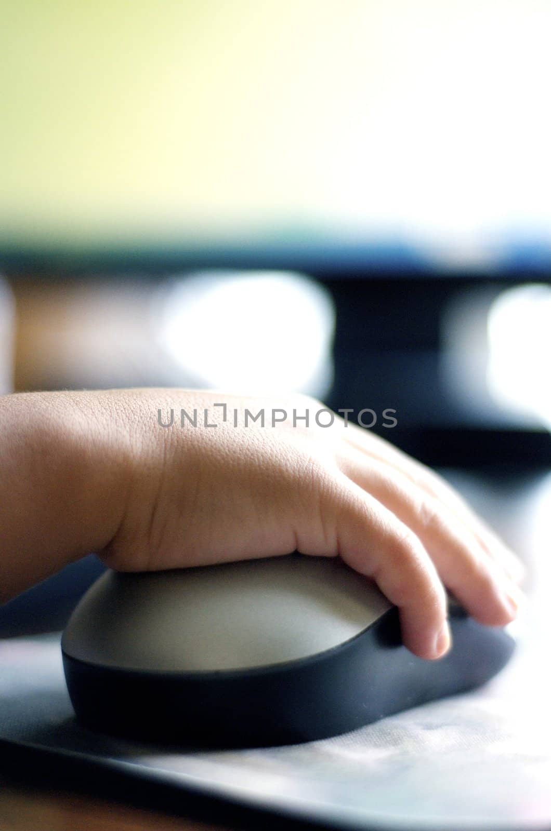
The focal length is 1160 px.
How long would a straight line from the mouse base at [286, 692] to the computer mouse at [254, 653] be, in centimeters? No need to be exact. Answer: 1 centimeter
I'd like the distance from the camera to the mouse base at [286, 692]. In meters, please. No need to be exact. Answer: 0.25 meters
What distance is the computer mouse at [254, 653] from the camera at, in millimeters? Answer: 251 millimeters
